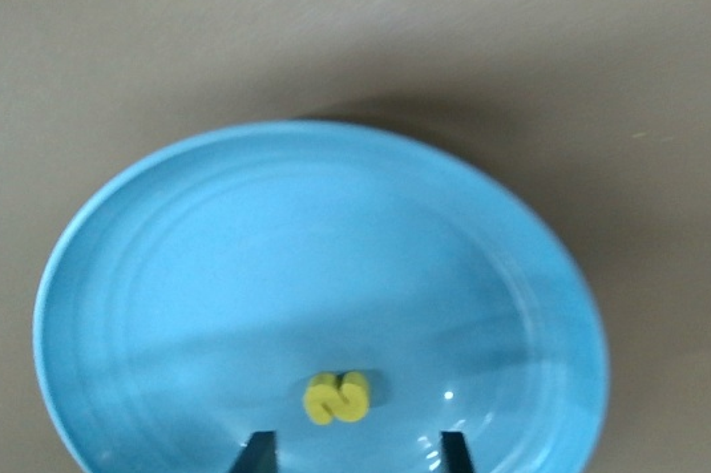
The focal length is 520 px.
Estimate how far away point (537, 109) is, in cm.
16.1
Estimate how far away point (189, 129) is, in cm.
16.7
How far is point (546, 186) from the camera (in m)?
0.171
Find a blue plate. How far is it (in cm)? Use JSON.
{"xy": [319, 273], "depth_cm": 17.9}
